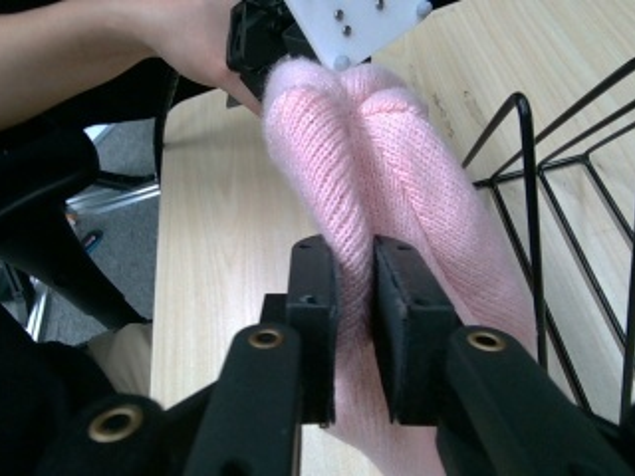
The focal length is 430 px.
Length of the straight line joining the spot at pixel x=78, y=203 and the cloth near x=383, y=169, in centimeters? Roughly is fine.
156
what depth is the cloth near x=383, y=169 at
(in centimeters) Roughly is fine.
13
depth of the spot at pixel x=423, y=290
(in centimeters) Roughly is fine.
8
Is the spot at pixel x=435, y=242 farther from the camera than the spot at pixel x=112, y=183, or is it the other way around?
spot at pixel x=112, y=183
